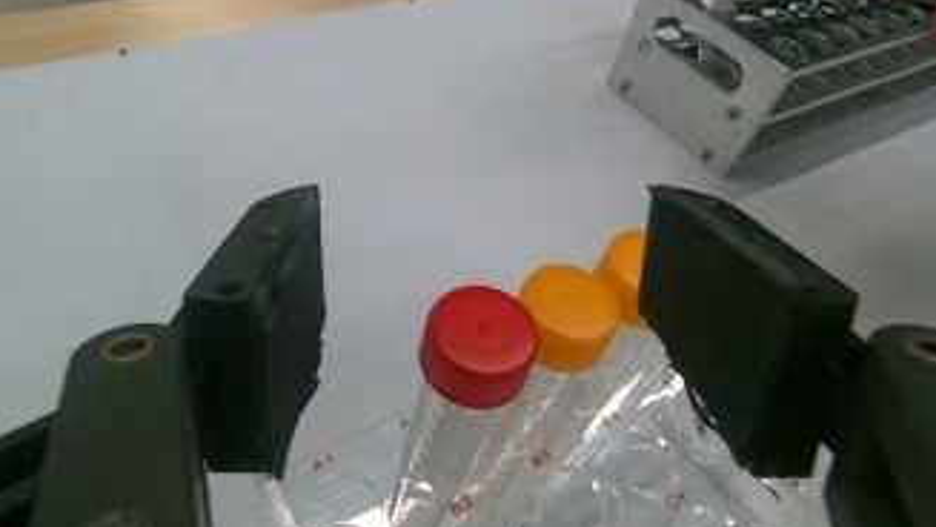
Is the red cap at column 482, row 333 more than 2 inches wide, edge to edge?
A) No
B) Yes
-> A
Tell me how far into the scene the red cap at column 482, row 333 sits, measured from the camera.
A) 4.4 inches
B) 2.1 inches
-> A
What distance separates the orange cap at column 565, row 296 from the camera?
A) 5.0 inches
B) 15.5 inches
C) 8.8 inches
-> A
